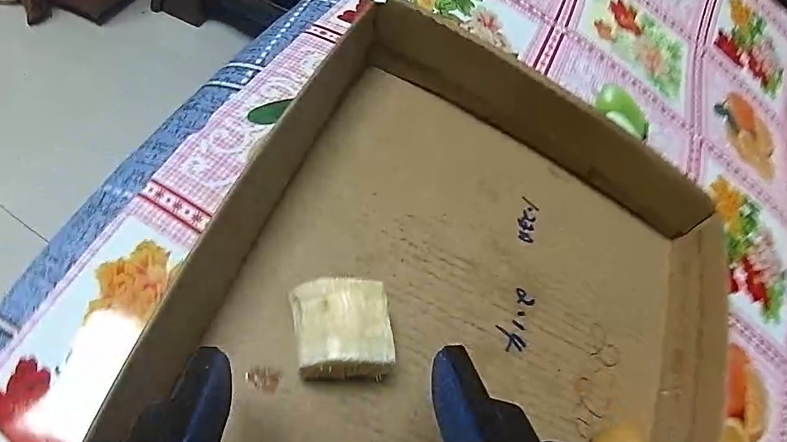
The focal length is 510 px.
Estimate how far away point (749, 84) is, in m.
0.329
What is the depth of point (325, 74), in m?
0.189
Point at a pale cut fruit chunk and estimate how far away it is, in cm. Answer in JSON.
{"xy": [344, 328], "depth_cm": 14.7}
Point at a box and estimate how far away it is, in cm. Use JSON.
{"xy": [431, 167], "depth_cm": 21.5}
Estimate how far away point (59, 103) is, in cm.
111.2
